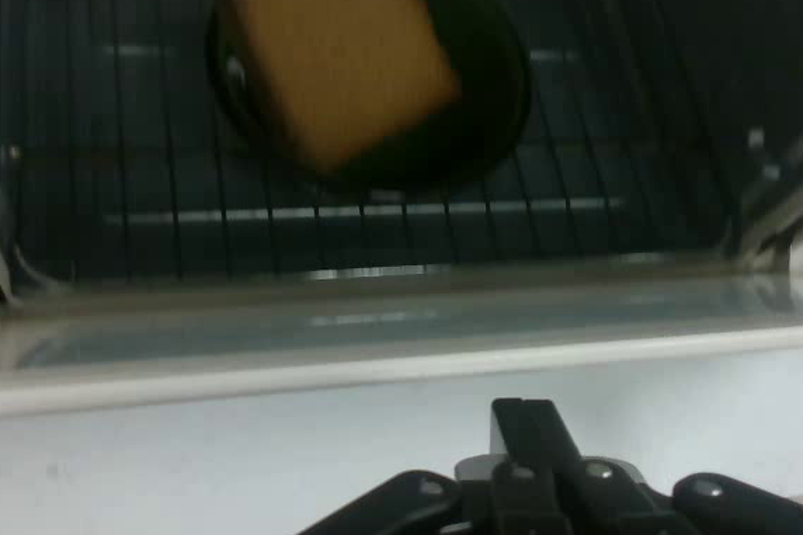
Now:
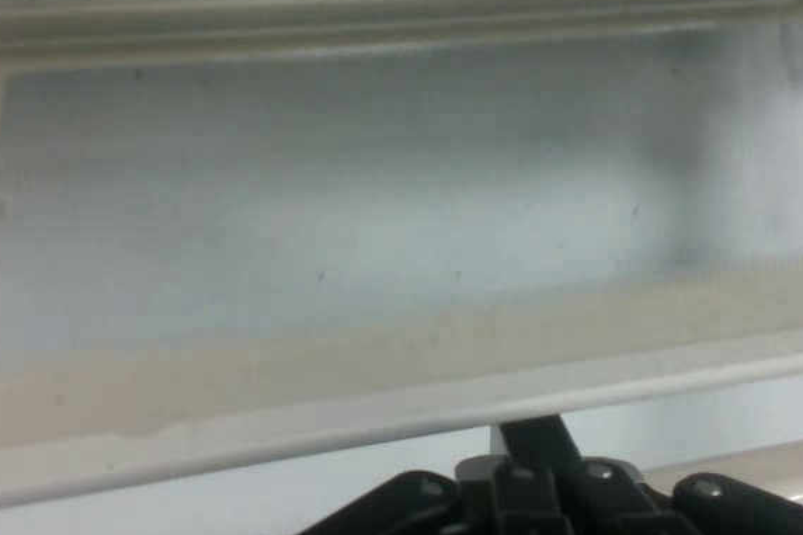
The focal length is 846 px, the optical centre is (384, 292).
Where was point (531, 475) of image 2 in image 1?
on the gripper
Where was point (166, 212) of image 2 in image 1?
[203, 463]
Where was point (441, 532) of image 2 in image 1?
moved
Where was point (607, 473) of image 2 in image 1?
on the gripper
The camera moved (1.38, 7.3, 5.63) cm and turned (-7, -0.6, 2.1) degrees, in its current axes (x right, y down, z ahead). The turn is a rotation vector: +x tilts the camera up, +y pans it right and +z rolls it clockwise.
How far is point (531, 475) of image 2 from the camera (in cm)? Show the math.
Same point in image 1: it moves with the camera, so can't triangulate
Depth by eye ≈ 13.6 cm
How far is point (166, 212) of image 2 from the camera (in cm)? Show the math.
Same point in image 1: (203, 463)
Lens distortion: small
Without the rotation = (203, 463) rotated by (7, 0.6, -2.1) degrees = (220, 363)
Shift in y = 363 − 212 = 151 px
Pixels from centre = 363 − 292 = 71 px
Depth = (focal length × move down − pixels from centre × move ahead) / shift = (846 × 7.3 − 71 × 5.63) / 151 = (6175.8 − 399.73) / 151 = 5776.07 / 151 = 38.3 cm
